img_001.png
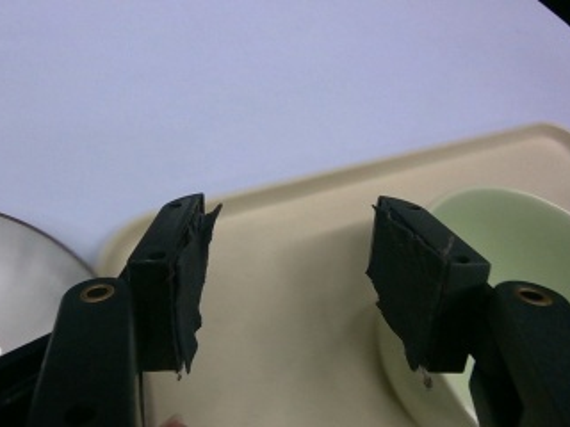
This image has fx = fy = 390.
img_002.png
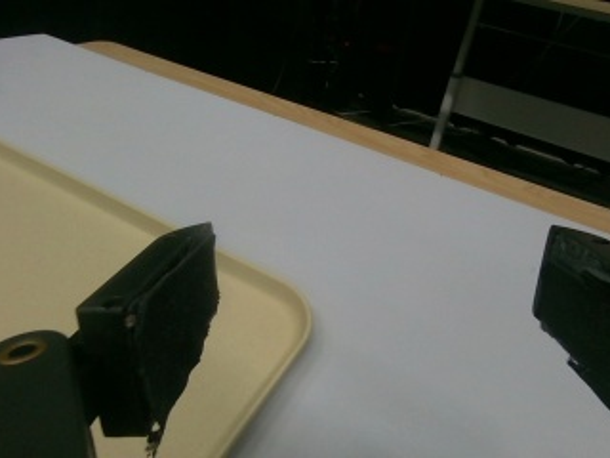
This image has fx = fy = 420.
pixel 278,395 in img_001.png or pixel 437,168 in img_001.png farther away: Pixel 437,168 in img_001.png
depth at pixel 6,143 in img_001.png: 19.4 cm
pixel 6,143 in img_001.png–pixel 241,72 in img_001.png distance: 15.8 cm
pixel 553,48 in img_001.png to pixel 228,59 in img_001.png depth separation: 17.0 cm
